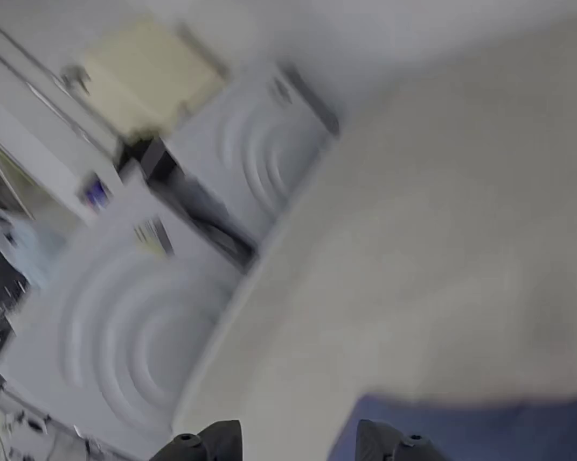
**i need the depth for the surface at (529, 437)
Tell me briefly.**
The surface at (529, 437) is at a depth of 12 cm.

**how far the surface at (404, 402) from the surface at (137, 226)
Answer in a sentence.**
The estimated distance from the surface at (137, 226) to the surface at (404, 402) is 67 cm.

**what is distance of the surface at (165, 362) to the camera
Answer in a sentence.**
From the lens, the surface at (165, 362) is about 64 cm away.

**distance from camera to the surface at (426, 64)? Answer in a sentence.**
Along the camera's viewing axis, the surface at (426, 64) is 88 cm out.

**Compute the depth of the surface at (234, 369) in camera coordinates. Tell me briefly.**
The depth at the surface at (234, 369) is 45 cm.

